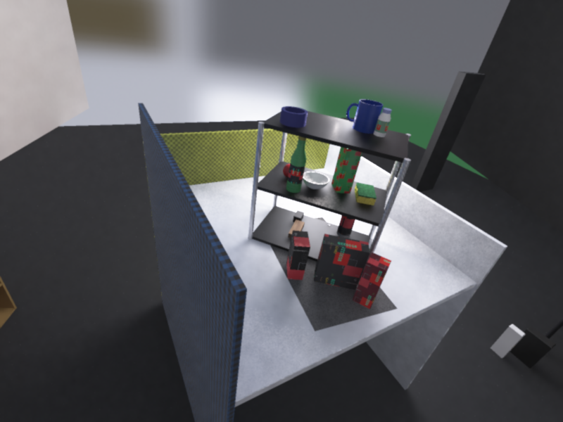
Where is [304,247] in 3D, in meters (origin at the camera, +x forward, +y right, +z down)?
(1.100, 0.083, 0.132)

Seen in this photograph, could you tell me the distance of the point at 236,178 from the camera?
181.1cm

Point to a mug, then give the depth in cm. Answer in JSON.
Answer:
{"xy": [365, 115], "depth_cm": 111.0}

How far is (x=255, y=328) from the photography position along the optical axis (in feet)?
3.23

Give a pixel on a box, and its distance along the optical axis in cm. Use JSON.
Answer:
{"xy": [298, 254], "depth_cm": 112.0}

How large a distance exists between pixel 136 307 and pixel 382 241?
1641 millimetres

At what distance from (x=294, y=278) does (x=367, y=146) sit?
22.17 inches

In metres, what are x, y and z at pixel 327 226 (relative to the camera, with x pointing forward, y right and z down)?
(1.505, 0.230, 0.075)

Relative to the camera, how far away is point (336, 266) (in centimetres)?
113.7

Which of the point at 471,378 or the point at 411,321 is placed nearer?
the point at 411,321

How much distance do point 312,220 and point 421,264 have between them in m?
0.54

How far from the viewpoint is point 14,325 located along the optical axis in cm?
180.9

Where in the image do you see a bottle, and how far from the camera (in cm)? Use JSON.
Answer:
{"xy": [383, 123], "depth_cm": 110.1}

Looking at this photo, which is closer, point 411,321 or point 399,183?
point 399,183

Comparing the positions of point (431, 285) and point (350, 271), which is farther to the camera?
point (431, 285)

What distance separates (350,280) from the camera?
116.4cm

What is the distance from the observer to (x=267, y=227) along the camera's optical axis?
142.8 cm

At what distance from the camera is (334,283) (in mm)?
1184

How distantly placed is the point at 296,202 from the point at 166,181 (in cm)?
81.4

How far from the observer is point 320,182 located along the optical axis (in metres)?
1.30
